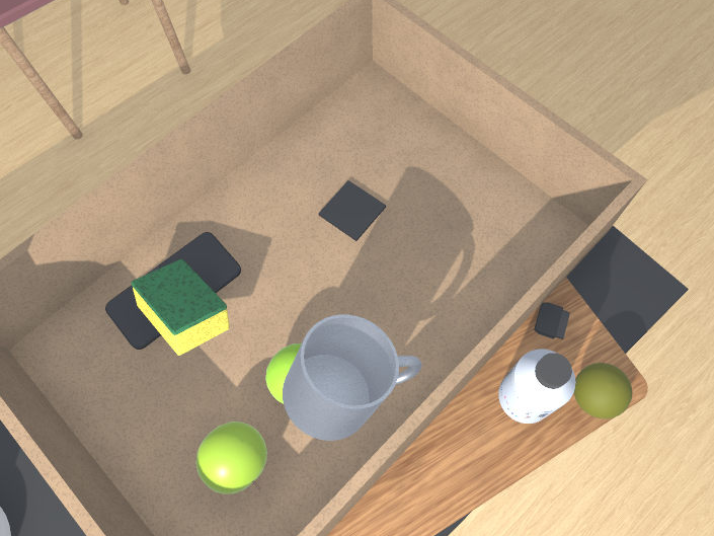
how far is the ball at [603, 390] from the plug at [551, 320] in real life
0.102 metres
How far back from the lens is the ball at [603, 390]?
0.600 metres
is the plug at [551, 320] further away than 2 metres from cam
no
which is deeper the tile at [351, 210] or the mug at [343, 376]
the tile
Quick one: depth of the spot at [409, 360]?
0.561 metres
Between the spot at [210, 389] and the spot at [437, 14], how much farther out is the latter?
1.315 metres
Guess how far the spot at [276, 223] is from the lens.
0.744 metres
What's the distance between the mug at [343, 376] and the tile at [351, 210]?
0.222 metres
